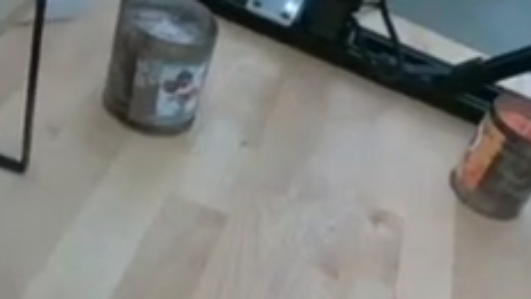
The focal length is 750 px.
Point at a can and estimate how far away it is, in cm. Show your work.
Location: (166, 31)
Edge pixels: (113, 52), (208, 71)
Size in pixels = sqrt((208 - 113)**2 + (71 - 52)**2) = 97 px
True size ~ 7.2 cm
Depth = focal length * true size / size in pixels = 750 * 7.2 / 97 = 55.7 cm
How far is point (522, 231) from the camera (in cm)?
69.9
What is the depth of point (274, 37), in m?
0.777
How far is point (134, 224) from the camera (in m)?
0.527
